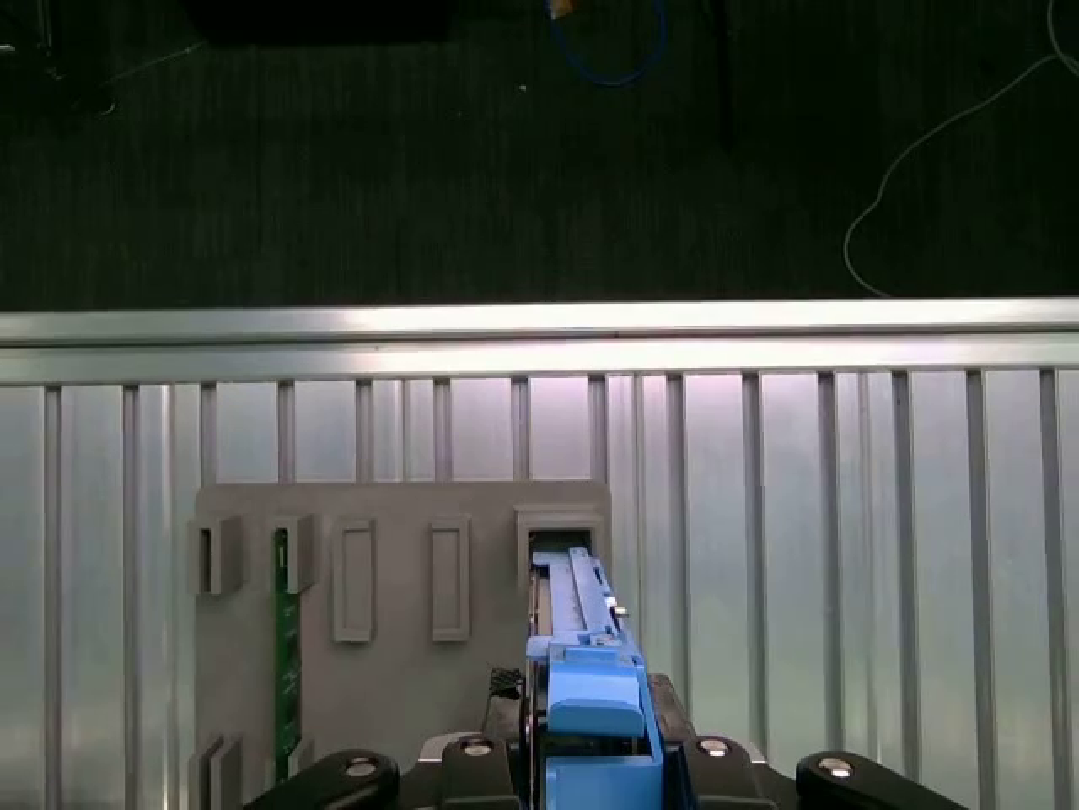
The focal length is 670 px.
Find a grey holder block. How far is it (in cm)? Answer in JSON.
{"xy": [447, 530], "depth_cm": 32.2}
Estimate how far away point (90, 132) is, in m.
1.120
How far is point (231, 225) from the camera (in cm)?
112.4
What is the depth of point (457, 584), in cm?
32.2
